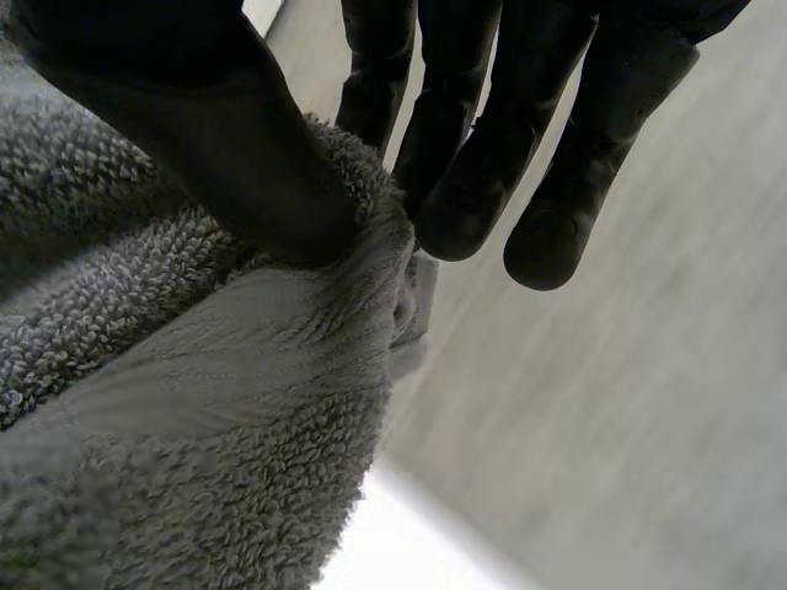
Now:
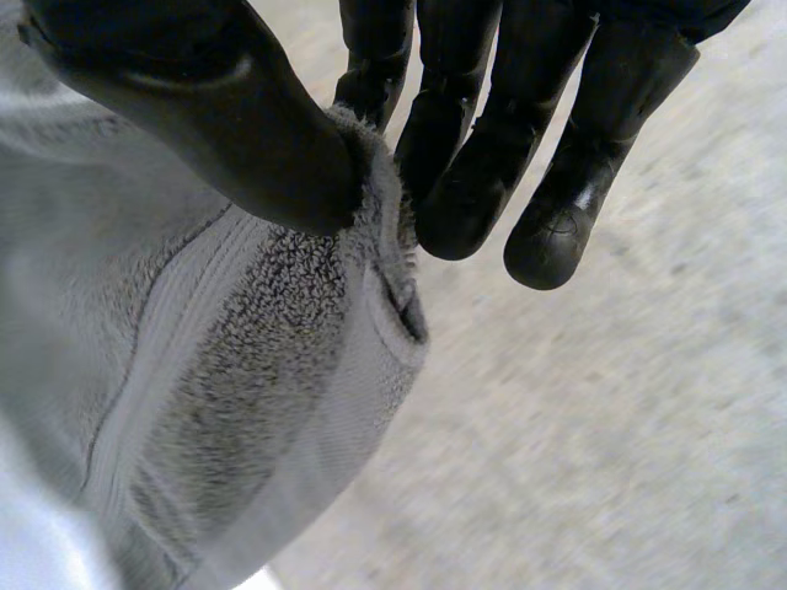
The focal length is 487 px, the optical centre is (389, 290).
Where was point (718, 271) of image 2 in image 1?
out of view
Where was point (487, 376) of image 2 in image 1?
[785, 356]
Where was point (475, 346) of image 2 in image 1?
[752, 327]
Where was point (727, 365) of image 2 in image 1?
out of view
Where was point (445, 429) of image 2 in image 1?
[758, 430]
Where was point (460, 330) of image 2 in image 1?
[726, 316]
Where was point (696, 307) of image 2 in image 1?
out of view
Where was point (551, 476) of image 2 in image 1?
out of view
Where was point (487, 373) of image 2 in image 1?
[783, 352]
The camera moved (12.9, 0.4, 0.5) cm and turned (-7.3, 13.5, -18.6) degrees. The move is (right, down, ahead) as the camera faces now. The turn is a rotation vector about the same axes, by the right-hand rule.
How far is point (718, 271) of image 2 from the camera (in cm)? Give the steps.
Same point in image 1: out of view, so can't triangulate
Estimated depth ≈ 52.7 cm
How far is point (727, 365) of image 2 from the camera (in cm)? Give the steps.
Same point in image 1: out of view, so can't triangulate
Estimated depth ≈ 51.3 cm
